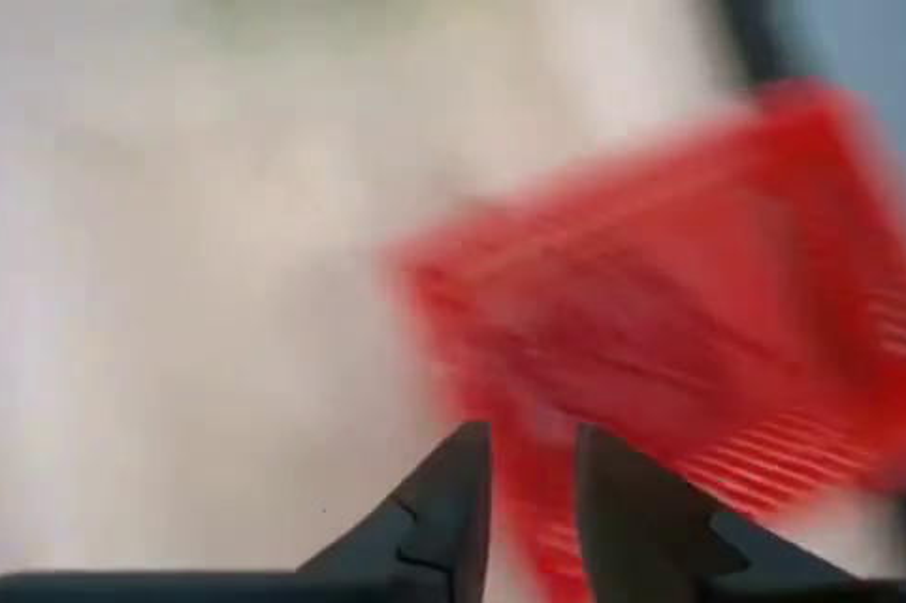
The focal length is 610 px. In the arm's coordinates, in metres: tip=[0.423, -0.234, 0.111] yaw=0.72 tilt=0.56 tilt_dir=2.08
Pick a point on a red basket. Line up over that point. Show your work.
Red basket: pixel (695, 300)
Where the gripper would land: (469, 450)
Offset right in the image ≈ 0.086 m
Offset up in the image ≈ 0.057 m
Image right, in the arm's axes = (cos(yaw), sin(yaw)) = (cos(0.72), sin(0.72)) = (0.752, 0.659)
Image up, in the arm's axes = (-sin(yaw), cos(yaw)) = (-0.659, 0.752)
Move = offset right × image right + offset up × image up = 0.086 × (0.752, 0.659) + 0.057 × (-0.659, 0.752) = (0.027, 0.100) m
New position = tip + move = (0.423, -0.234) + (0.027, 0.100) = (0.450, -0.134) m
Distance to move = √(0.027² + 0.100²) = 0.104 m
Already lined up (within 0.02 m)? 0.104 ≥ 0.02, so no
